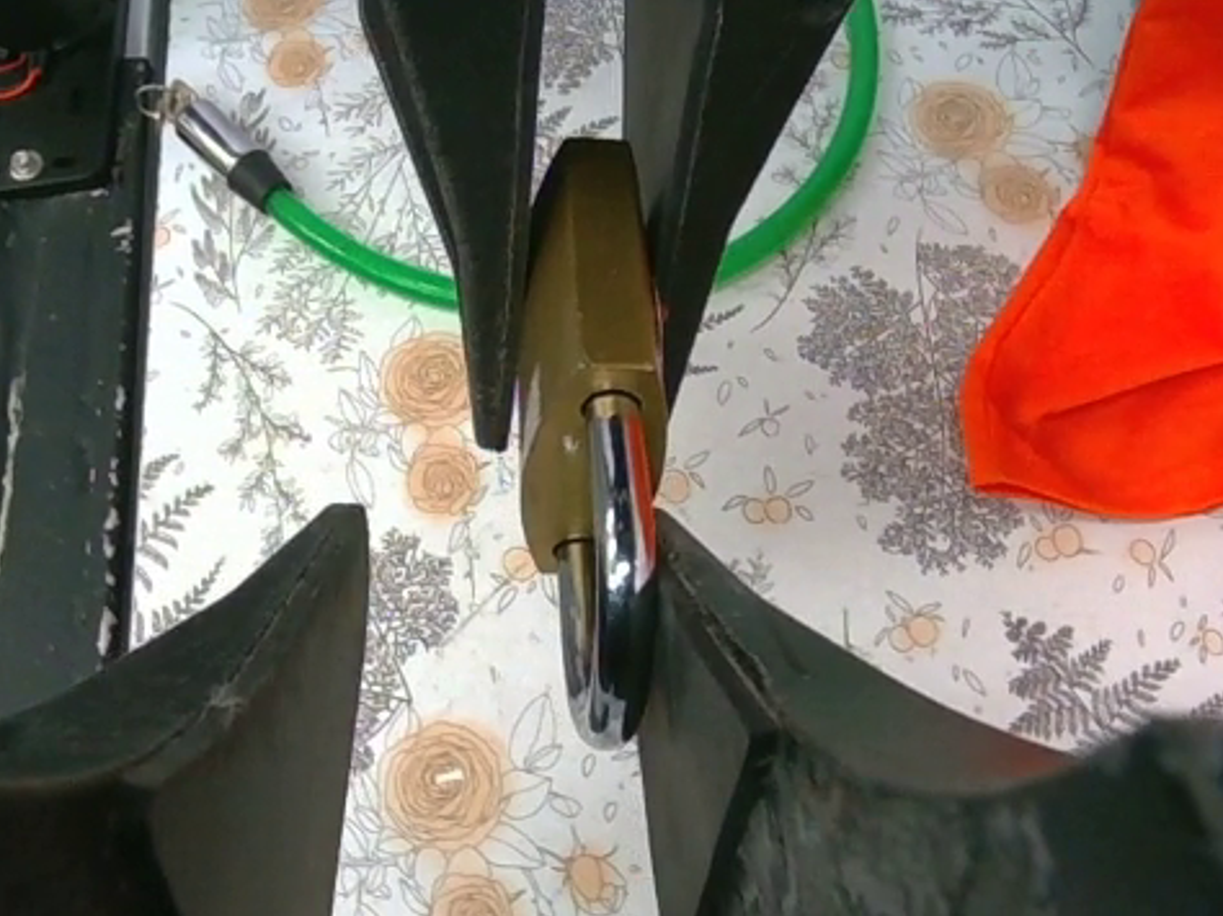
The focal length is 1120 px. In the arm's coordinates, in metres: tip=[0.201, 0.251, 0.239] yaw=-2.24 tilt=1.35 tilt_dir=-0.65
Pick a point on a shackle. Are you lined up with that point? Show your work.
Shackle: at (610, 594)
Going straight down, the gripper lands at: (573, 786)
Error right in the image: about 0.015 m
Error up in the image: about -0.016 m (measured parallel to the ground, though from here the point appears above the landing spot)
Image right, in the arm's axes = (cos(yaw), sin(yaw)) = (cos(-2.24), sin(-2.24)) = (-0.620, -0.784)
Image up, in the arm's axes = (-sin(yaw), cos(yaw)) = (0.784, -0.620)
Move = error right * image right + error up * image up = 0.015 * (-0.620, -0.784) + (-0.016) * (0.784, -0.620) = (-0.022, -0.002) m
New position = tip + move = (0.201, 0.251) + (-0.022, -0.002) = (0.179, 0.249) m
Distance to move = sqrt((-0.022)^2 + (-0.002)^2) = 0.022 m
Lined up (within 0.02 m)? 0.022 >= 0.02, so no
